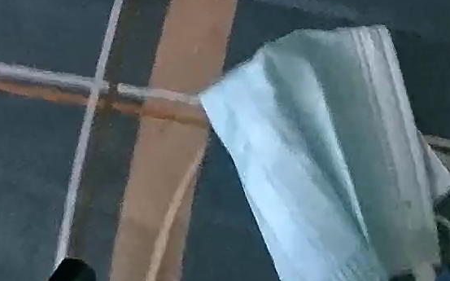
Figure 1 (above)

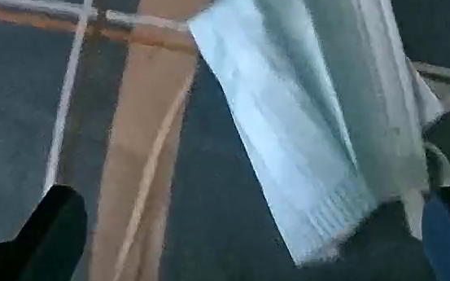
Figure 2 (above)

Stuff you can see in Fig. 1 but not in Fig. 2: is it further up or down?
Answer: up
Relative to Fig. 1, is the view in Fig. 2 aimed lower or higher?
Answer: lower
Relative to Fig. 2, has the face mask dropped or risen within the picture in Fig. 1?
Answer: dropped
